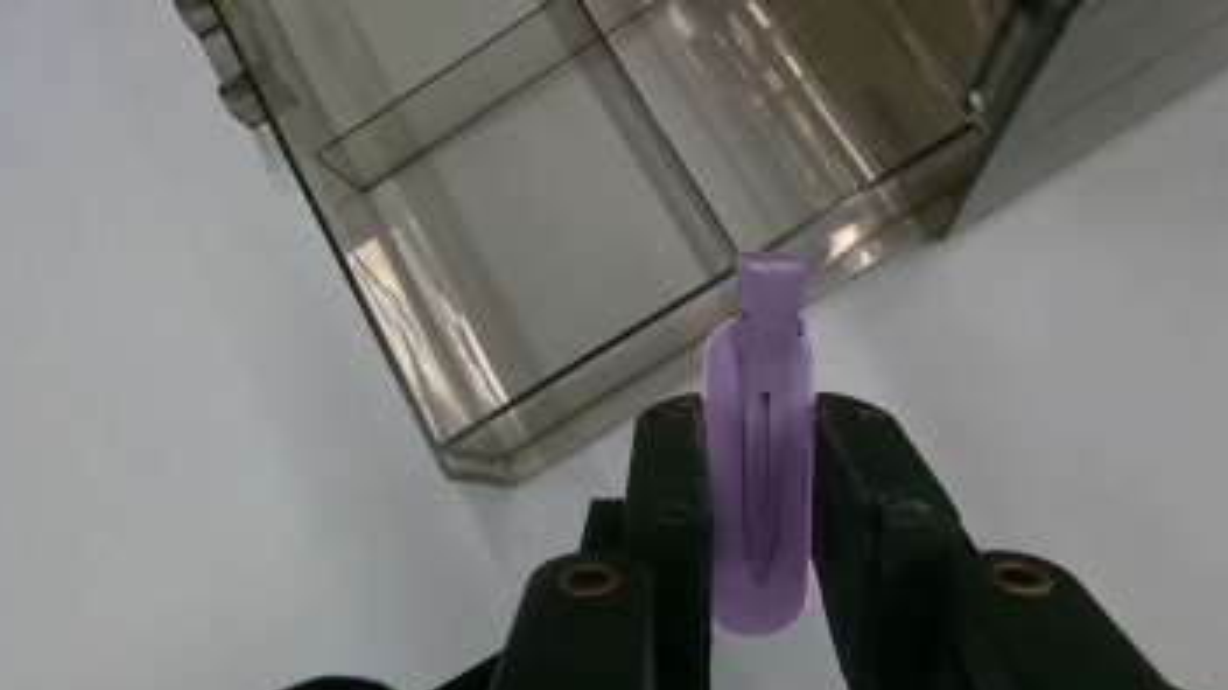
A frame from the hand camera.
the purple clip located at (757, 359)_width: 12mm
